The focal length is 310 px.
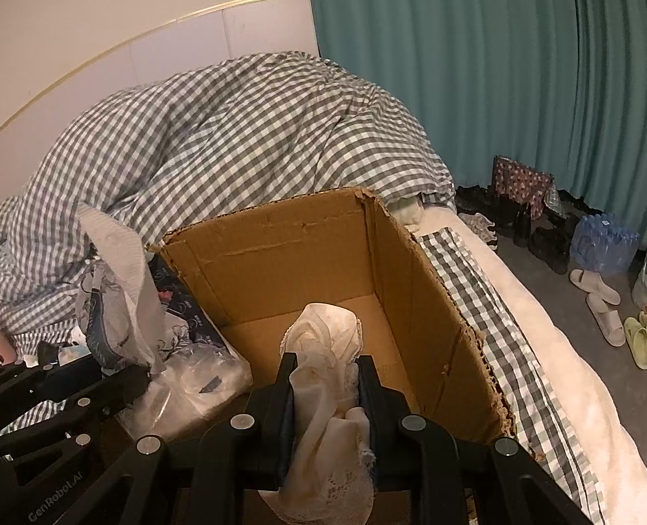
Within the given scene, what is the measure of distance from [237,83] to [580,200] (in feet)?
7.031

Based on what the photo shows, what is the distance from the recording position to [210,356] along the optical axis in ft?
0.514

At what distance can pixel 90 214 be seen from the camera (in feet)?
0.428

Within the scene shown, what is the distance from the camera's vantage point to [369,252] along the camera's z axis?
1.078 ft

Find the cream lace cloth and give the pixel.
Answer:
(327, 398)

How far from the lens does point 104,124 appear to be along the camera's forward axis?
355mm

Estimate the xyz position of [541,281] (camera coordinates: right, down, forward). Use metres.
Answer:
(0.948, 0.066, 1.107)

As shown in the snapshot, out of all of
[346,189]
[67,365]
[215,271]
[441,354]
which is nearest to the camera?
[67,365]

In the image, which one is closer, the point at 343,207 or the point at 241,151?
the point at 343,207

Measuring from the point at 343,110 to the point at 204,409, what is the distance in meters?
0.432

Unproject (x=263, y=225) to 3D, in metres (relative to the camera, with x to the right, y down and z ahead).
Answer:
(-0.058, -0.036, 0.294)

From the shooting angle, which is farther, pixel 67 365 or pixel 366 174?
pixel 366 174

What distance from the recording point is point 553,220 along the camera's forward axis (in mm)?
1392

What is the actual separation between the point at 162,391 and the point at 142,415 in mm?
19

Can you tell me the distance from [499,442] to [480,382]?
6.7 centimetres

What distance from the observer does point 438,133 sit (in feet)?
4.514

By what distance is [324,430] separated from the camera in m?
0.082

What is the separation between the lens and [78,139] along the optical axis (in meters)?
0.343
